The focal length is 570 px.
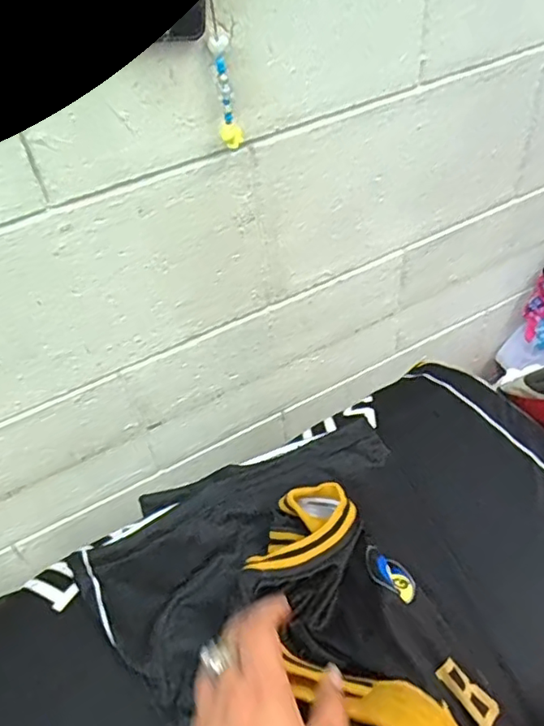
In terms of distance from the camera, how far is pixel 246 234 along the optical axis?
62.6cm

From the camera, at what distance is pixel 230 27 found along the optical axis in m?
0.487

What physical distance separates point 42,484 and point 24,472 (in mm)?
37

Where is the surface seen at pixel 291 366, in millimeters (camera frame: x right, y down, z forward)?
(28, 5, 807)

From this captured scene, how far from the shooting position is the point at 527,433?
59.3 centimetres

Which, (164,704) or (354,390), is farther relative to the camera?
(354,390)

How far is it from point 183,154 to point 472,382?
39.9 centimetres

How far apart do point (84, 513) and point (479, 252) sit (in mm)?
684

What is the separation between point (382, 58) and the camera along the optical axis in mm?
576

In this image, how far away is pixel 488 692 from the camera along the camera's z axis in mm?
435

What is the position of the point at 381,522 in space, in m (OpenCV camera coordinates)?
(0.103, 0.150, 0.540)

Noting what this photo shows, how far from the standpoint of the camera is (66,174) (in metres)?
0.494

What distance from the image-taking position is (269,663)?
32.8 cm

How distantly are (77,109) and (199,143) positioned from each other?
11.4 centimetres

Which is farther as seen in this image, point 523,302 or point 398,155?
point 523,302

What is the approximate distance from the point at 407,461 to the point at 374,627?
0.195 m

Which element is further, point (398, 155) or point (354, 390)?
point (354, 390)

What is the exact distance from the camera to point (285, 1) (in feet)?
1.633

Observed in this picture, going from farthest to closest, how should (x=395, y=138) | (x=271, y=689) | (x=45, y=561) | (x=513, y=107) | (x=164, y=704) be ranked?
(x=45, y=561) > (x=513, y=107) > (x=395, y=138) > (x=164, y=704) > (x=271, y=689)

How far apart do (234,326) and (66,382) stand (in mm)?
204

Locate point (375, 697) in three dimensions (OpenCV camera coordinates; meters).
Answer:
(0.065, 0.209, 0.358)

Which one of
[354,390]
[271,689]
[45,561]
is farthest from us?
[354,390]

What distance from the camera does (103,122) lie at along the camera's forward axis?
1.589ft
